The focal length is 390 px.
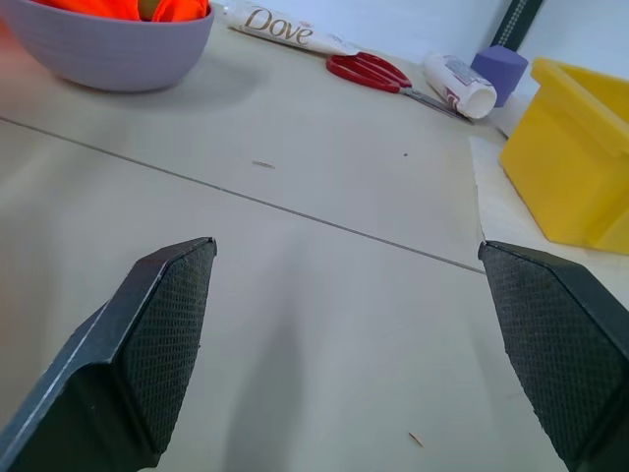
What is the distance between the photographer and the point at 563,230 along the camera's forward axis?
0.867 ft

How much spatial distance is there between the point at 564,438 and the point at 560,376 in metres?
0.010

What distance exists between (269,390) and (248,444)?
2.0cm

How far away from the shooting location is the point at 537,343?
0.251 ft

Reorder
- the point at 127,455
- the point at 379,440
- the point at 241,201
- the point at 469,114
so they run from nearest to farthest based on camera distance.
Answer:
the point at 127,455 → the point at 379,440 → the point at 241,201 → the point at 469,114

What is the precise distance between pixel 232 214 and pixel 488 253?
14.6 cm

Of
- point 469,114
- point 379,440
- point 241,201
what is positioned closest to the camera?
point 379,440

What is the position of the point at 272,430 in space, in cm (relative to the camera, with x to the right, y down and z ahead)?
(-1.2, 6.5, 12.9)

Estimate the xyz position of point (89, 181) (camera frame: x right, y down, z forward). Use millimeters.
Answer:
(-119, -29, 209)

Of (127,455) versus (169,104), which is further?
(169,104)

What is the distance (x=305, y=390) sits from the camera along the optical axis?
0.467ft

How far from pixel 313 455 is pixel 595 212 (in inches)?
9.59

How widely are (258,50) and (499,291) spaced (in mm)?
442

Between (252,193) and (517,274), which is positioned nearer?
(517,274)

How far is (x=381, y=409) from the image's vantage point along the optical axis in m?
0.143

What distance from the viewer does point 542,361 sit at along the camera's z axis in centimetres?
7.5

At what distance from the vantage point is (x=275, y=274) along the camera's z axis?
18.4 cm

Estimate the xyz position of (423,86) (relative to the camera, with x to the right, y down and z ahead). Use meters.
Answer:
(0.140, -0.184, 0.478)

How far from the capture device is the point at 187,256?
0.271 feet

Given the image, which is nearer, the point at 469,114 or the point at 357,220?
the point at 357,220

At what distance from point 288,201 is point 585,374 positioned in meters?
0.188

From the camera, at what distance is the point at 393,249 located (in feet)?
0.730

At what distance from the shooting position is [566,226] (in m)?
0.262
